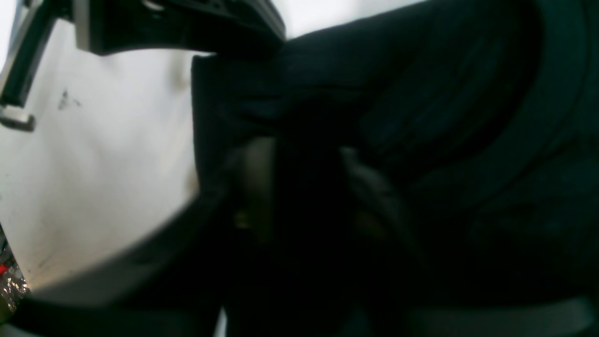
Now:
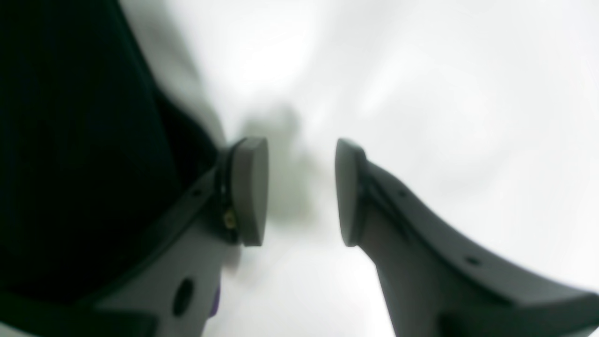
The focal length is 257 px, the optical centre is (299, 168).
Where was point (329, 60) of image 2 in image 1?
out of view
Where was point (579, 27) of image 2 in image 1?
out of view
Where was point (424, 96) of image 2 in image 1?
out of view
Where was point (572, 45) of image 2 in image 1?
out of view
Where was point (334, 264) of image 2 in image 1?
out of view
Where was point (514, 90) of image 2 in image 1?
out of view
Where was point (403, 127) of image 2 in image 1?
out of view
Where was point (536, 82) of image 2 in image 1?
out of view
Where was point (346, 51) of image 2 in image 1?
out of view
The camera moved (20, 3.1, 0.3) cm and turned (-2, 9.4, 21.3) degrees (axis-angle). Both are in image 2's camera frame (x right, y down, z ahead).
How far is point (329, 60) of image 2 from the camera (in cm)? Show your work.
In image 1: out of view, so can't triangulate
Estimated depth ≈ 17.7 cm
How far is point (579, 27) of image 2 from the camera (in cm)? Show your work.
In image 1: out of view, so can't triangulate
Estimated depth ≈ 18.8 cm
